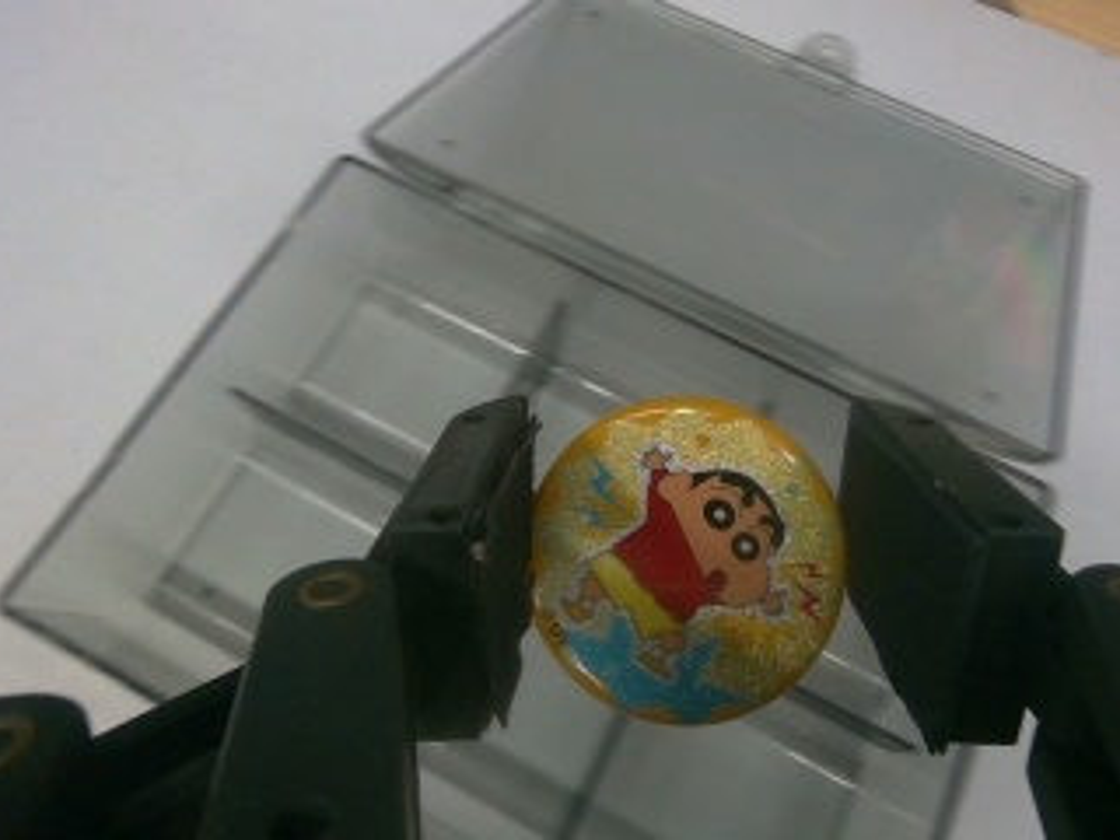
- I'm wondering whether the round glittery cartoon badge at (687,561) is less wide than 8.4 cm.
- yes
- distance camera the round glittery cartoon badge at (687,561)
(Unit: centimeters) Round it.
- about 8 cm
